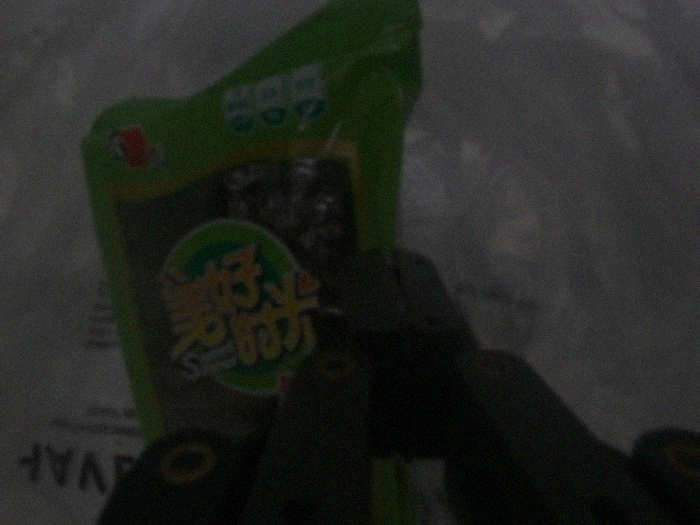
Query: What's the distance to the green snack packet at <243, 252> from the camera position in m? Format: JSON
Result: {"value_m": 0.122}
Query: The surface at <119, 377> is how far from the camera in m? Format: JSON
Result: {"value_m": 0.185}
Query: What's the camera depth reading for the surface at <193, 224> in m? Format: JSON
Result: {"value_m": 0.126}
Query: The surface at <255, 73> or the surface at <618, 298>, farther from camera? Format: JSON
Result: {"value": "surface at <618, 298>"}
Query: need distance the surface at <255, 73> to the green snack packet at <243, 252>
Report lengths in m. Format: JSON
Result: {"value_m": 0.045}
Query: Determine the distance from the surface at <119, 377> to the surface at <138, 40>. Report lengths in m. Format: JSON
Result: {"value_m": 0.157}
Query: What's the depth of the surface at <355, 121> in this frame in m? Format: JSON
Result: {"value_m": 0.108}
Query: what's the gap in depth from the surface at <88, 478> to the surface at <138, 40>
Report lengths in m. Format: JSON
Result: {"value_m": 0.045}
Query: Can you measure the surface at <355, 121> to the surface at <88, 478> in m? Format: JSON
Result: {"value_m": 0.169}
